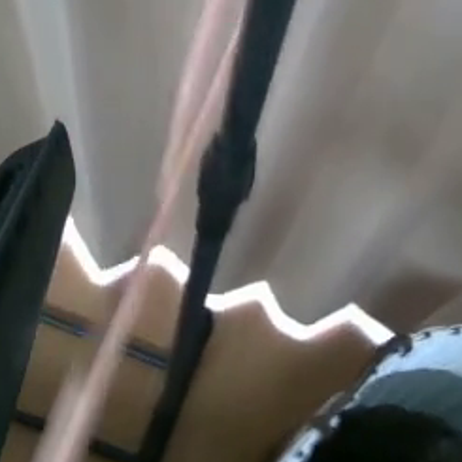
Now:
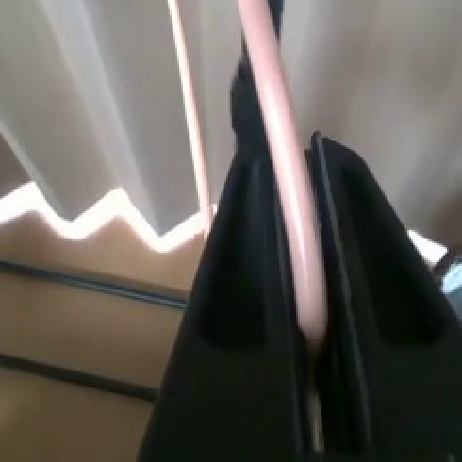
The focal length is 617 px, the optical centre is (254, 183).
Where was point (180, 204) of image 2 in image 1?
[129, 242]
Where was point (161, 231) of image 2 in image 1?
[104, 263]
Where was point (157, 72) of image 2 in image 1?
[128, 111]
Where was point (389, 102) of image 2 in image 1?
[352, 181]
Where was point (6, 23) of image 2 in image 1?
out of view
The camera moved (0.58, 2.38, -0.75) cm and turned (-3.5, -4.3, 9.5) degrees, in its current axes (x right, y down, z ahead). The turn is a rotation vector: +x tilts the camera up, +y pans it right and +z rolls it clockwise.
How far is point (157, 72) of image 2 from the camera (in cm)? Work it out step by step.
Match in image 1: (128, 111)
Lens distortion: small
With the camera's turn undone = (128, 111) rotated by (3.5, 4.3, -9.5) degrees = (161, 92)
Disparity in y = 92 - 72 = 20 px
Pixels from centre = 92 - 183 = -91 px
Depth = (focal length * move down - pixels from centre * move ahead) / disparity = (617 * 2.38 - (-91) * (-0.75)) / 20 = (1468.46 - 68.25) / 20 = 1400.21 / 20 = 70.0 cm
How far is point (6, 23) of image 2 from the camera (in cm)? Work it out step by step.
Match in image 1: out of view, so can't triangulate
Estimated depth ≈ 63.3 cm
